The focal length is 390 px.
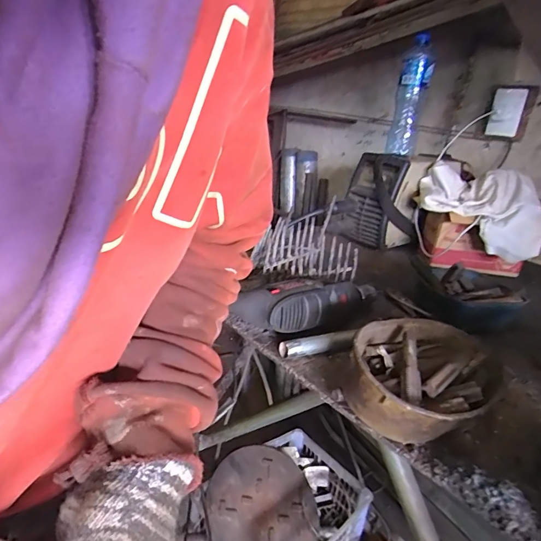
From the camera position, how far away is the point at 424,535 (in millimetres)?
434

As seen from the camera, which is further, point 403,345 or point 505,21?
point 505,21

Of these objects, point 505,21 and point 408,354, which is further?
point 505,21

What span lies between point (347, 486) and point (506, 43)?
3.809ft

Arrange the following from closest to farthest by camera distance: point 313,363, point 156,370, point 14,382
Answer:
1. point 14,382
2. point 156,370
3. point 313,363

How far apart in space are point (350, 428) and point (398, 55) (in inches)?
48.22

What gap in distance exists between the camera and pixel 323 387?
1.516 feet

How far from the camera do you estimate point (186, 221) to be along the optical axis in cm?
24.0

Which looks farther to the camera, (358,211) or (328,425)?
(328,425)

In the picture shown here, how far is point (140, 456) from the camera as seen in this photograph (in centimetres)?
24.1

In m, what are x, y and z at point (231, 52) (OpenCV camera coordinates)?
(-0.019, -0.106, 0.189)

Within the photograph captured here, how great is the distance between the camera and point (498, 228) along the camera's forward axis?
0.78m

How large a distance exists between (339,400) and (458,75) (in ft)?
3.34

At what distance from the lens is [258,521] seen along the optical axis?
983 mm

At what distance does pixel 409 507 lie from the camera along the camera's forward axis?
1.453 feet

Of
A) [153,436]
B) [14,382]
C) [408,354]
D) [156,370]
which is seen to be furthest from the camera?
[408,354]

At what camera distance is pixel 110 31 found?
0.409 ft

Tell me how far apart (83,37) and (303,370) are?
1.358 feet

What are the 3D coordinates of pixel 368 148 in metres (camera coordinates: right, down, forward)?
(0.330, -0.413, 1.310)

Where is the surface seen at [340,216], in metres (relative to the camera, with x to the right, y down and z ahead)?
(0.173, -0.135, 0.964)

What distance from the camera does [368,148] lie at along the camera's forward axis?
51.59 inches

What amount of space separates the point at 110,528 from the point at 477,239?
818 millimetres

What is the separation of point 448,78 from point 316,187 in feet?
1.76
